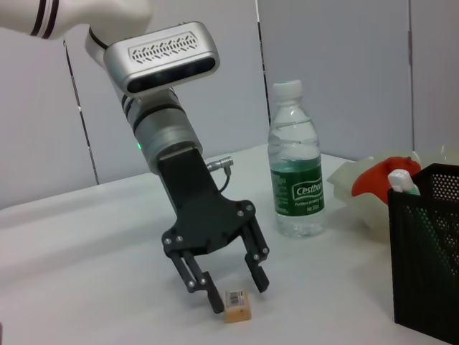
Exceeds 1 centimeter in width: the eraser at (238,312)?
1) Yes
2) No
1
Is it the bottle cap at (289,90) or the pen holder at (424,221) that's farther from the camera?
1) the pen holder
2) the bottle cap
2
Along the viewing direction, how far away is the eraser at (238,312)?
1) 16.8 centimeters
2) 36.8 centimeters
2
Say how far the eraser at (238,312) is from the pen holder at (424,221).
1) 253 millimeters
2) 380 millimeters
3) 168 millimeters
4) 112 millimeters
3
